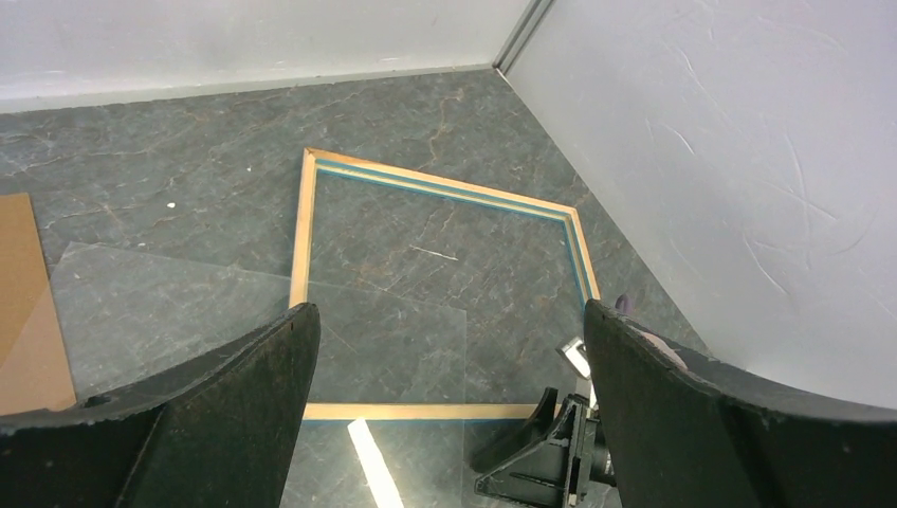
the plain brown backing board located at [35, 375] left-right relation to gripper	left
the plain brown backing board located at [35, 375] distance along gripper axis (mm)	81
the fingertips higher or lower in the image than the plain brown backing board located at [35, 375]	higher
